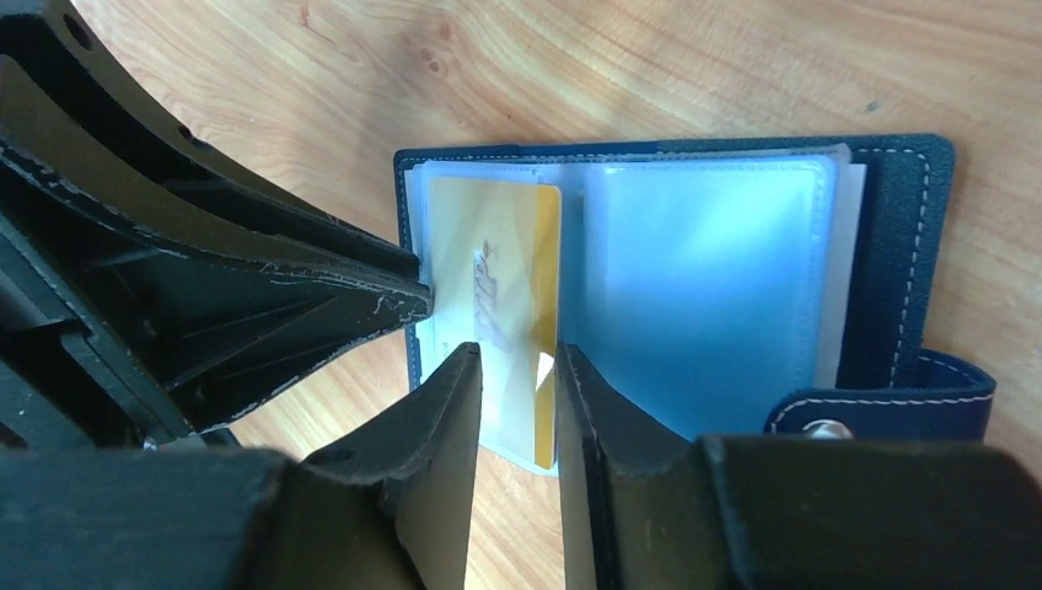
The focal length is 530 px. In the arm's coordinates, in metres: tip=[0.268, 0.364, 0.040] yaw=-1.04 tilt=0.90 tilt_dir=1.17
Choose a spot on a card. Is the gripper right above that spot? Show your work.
Card: at (492, 283)
Where the gripper would land: (516, 347)
Offset right in the picture ≈ -0.009 m
Offset up in the picture ≈ 0.018 m
Picture right, in the arm's axes = (cos(yaw), sin(yaw)) = (cos(-1.04), sin(-1.04)) = (0.506, -0.862)
Picture up, in the arm's axes = (-sin(yaw), cos(yaw)) = (0.862, 0.506)
Move = offset right * picture right + offset up * picture up = -0.009 * (0.506, -0.862) + 0.018 * (0.862, 0.506) = (0.011, 0.017) m
New position = tip + move = (0.268, 0.364) + (0.011, 0.017) = (0.279, 0.381) m
Distance to move = sqrt(0.011^2 + 0.017^2) = 0.02025 m
Lined up (within 0.02 m)? 0.02025 >= 0.02, so no
